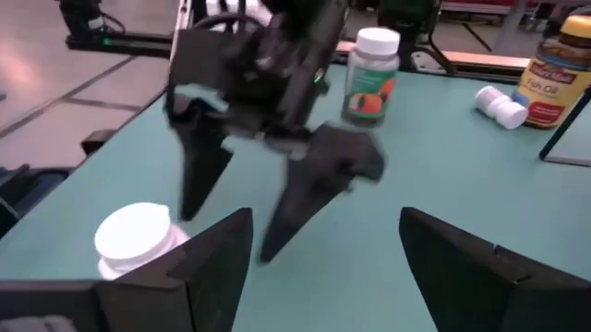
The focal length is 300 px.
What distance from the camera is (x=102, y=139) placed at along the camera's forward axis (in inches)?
14.35

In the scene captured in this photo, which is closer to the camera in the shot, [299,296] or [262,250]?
[262,250]

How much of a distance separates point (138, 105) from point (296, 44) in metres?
2.178

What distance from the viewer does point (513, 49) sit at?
2863mm

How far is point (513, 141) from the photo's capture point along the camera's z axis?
1.287ft

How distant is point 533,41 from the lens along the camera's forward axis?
304.2 cm

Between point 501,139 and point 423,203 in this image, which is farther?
point 501,139

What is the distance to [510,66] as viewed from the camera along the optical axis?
55.2cm

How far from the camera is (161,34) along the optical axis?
0.610 metres

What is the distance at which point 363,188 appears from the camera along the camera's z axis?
315 millimetres

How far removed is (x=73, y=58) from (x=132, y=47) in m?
2.729

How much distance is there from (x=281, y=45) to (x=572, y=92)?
41.3 cm

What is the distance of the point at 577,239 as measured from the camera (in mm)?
276

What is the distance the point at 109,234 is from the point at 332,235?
6.86 inches

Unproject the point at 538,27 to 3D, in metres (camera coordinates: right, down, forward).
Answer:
(2.646, -1.543, 3.234)

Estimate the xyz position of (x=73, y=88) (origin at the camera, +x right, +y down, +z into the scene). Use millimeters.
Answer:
(-1667, -603, 2220)

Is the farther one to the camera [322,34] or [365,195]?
[365,195]
